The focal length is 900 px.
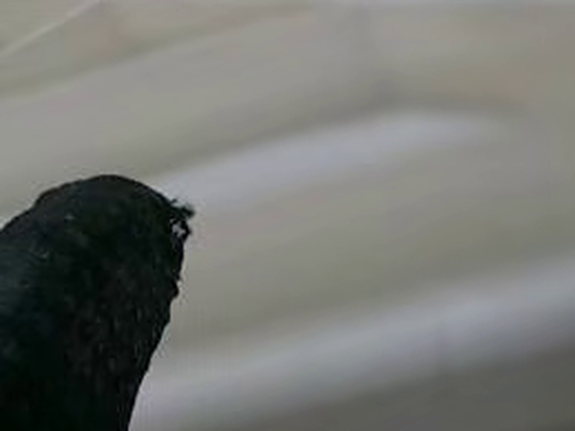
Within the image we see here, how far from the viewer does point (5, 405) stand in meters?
0.068

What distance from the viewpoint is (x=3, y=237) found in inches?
3.29

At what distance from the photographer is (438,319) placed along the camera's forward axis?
0.432 feet

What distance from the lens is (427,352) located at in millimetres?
132

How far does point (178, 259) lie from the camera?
105 mm

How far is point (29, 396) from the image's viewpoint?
7.0 centimetres

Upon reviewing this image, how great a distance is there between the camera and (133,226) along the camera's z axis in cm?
9.3

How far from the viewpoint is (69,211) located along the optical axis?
0.287 ft

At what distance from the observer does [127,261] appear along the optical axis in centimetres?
9.0
